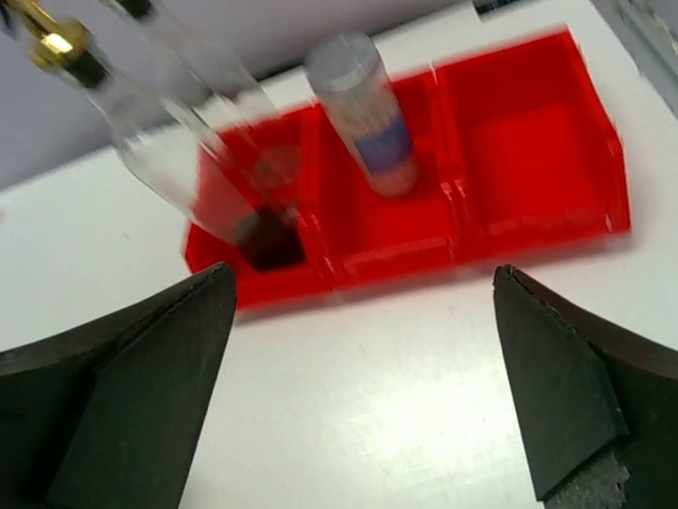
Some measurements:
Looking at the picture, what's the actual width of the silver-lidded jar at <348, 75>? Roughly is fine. 6cm.
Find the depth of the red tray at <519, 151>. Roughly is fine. 45cm.
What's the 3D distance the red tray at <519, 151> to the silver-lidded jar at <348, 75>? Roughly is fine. 19cm.
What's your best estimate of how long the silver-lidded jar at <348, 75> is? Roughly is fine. 15cm.
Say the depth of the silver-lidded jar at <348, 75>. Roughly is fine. 35cm.
